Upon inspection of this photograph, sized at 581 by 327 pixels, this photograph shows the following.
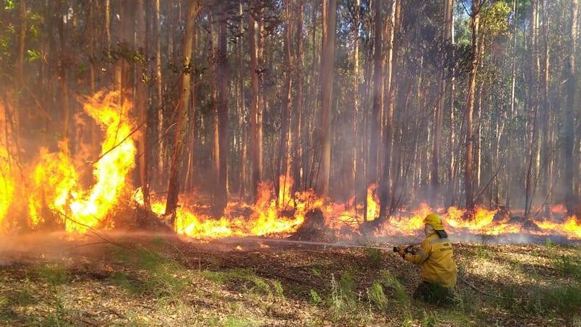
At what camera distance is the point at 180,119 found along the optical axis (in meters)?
10.6

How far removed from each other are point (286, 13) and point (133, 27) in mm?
6743

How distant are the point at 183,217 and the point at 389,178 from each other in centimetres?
815

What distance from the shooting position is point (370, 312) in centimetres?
593

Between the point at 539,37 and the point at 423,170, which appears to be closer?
the point at 539,37

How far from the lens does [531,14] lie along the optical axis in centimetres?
2700

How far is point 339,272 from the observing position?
8258 mm

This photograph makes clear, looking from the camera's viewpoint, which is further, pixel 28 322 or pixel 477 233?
pixel 477 233

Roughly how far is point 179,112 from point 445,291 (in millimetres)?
7408

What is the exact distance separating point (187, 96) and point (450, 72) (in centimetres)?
1024

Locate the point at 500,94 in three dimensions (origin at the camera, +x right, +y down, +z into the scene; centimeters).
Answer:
(1622, -534, 3281)

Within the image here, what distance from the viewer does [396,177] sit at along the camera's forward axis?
14453 millimetres

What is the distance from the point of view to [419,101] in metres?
23.2

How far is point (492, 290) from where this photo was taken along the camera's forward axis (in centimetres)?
744

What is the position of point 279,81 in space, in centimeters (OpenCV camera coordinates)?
(-71, -551, 2966)

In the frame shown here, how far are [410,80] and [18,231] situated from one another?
43.7ft

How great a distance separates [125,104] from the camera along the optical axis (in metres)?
10.6

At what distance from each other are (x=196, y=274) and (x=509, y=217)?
48.9 feet

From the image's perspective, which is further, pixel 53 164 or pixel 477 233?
pixel 477 233

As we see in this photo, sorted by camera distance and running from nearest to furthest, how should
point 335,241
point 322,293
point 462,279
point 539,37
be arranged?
point 322,293 < point 462,279 < point 335,241 < point 539,37

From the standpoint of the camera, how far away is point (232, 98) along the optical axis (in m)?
29.6

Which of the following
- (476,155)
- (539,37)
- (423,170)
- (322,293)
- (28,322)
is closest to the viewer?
(28,322)

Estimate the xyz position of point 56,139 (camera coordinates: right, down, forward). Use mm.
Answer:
(-5813, -589, 11120)
